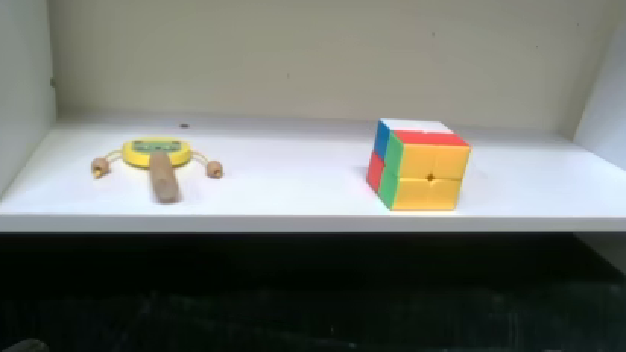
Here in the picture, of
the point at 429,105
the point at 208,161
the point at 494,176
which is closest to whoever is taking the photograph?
the point at 208,161

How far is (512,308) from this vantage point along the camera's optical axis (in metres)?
0.406

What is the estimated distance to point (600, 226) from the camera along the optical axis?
15.41 inches

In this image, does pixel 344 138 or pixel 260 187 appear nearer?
pixel 260 187

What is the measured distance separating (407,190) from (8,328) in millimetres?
287

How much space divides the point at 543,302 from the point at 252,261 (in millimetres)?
247

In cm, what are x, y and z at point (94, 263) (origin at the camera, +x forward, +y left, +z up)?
(39.3, 17.7, -7.1)

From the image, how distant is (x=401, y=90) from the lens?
530 mm

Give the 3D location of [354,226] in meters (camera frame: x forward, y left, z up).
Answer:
(0.341, -0.028, -0.035)

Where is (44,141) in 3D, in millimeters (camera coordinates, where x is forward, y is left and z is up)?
(394, 217, 28)

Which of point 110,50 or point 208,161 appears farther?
point 110,50

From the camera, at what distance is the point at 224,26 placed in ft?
1.523

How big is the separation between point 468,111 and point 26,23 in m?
0.431

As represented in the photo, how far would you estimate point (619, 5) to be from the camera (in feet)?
1.785

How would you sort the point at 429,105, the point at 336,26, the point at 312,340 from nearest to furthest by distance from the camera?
the point at 312,340 → the point at 336,26 → the point at 429,105

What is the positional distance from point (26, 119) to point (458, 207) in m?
0.328

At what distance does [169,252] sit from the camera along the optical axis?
0.420 meters

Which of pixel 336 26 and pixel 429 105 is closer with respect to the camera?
pixel 336 26

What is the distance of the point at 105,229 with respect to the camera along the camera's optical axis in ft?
1.000

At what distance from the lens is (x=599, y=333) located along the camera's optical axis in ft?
1.282

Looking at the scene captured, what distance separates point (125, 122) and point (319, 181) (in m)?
0.196

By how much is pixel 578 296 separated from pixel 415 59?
10.62 inches

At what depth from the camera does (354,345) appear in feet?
1.138
